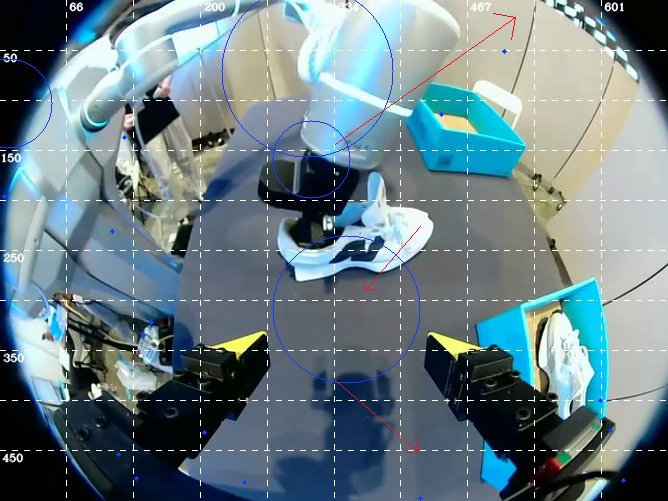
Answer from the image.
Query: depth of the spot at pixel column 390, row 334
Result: 36.6 cm
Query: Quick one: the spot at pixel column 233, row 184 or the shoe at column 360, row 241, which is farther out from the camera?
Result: the spot at pixel column 233, row 184
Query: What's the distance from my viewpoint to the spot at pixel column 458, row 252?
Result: 43.2 cm
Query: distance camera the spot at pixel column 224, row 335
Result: 36.5 cm
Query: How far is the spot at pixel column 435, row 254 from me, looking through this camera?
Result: 43.1 cm
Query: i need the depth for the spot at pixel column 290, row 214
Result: 48.2 cm
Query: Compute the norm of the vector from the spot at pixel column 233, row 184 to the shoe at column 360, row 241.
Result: 43.3 cm
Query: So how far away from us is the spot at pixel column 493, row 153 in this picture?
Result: 46.3 cm
